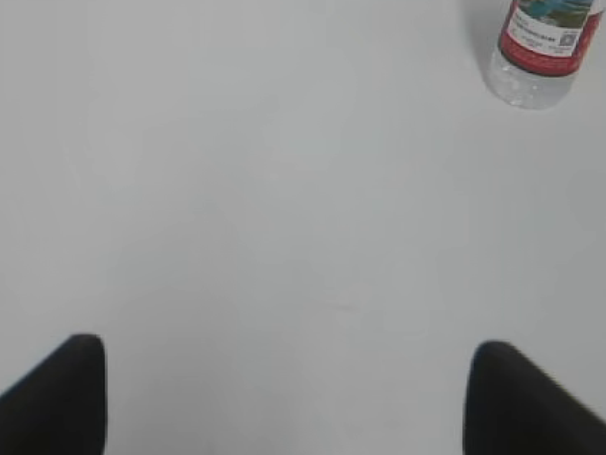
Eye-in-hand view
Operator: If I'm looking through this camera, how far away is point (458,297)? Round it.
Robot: From where the picture was taken, point (458,297) is about 42 centimeters away.
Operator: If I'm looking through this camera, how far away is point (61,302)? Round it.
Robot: From where the picture was taken, point (61,302) is about 40 centimeters away.
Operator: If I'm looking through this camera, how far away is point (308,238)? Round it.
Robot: From where the picture was taken, point (308,238) is about 44 centimeters away.
